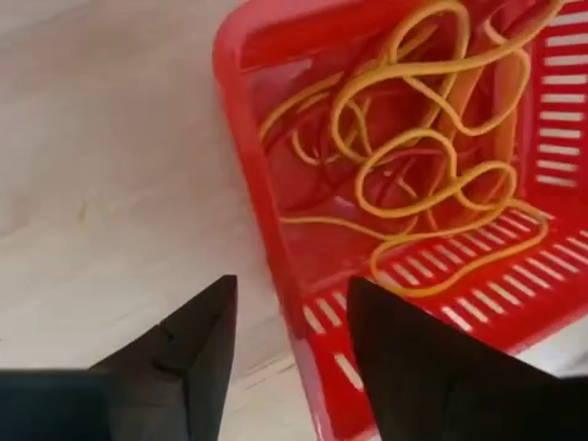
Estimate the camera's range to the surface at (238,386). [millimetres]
about 166 millimetres

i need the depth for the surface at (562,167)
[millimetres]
about 159 millimetres

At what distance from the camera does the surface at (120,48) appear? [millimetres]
about 106 millimetres

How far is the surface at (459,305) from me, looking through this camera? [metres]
about 0.141 metres

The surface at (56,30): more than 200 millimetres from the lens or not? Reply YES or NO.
NO

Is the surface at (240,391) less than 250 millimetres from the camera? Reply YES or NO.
YES

